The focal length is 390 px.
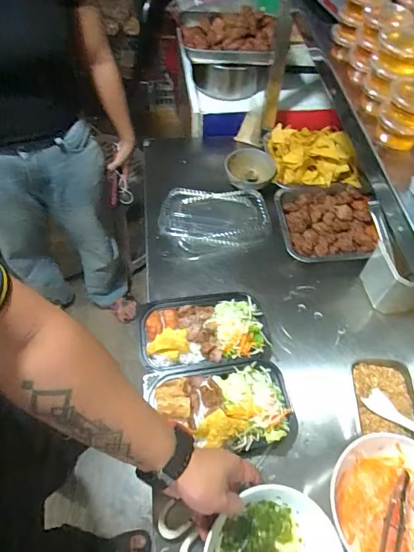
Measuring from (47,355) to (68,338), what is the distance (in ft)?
0.078

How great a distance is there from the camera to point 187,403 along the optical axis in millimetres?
604

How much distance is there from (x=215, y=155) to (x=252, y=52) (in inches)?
11.04

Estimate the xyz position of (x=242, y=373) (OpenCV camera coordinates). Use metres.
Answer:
(0.058, 0.157, 0.642)

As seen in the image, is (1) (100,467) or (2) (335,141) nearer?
(2) (335,141)

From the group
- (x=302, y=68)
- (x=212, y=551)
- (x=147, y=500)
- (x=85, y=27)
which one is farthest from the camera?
(x=147, y=500)

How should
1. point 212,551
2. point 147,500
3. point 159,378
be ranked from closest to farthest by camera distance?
point 212,551, point 159,378, point 147,500

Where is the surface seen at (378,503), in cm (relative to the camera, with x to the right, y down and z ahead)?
(24.3, 32.1, 56.0)

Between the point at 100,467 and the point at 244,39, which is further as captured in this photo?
the point at 100,467

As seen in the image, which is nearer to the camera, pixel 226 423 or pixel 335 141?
pixel 226 423

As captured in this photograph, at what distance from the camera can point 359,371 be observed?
0.654 metres

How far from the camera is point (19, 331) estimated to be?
1.170ft

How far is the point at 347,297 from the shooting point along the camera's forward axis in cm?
78.3

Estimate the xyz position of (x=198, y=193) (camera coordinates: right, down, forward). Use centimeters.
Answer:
(-1.8, -18.3, 86.3)

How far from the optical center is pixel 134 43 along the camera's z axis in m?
1.946

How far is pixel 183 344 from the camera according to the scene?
666 millimetres

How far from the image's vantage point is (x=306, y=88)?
1036 millimetres

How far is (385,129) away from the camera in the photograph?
444 millimetres

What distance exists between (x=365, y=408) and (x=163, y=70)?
2010mm

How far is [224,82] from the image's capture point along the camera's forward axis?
94.2cm

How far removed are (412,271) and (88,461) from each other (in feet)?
3.833

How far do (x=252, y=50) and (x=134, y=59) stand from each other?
1.436m

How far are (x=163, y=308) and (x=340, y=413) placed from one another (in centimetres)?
45.3
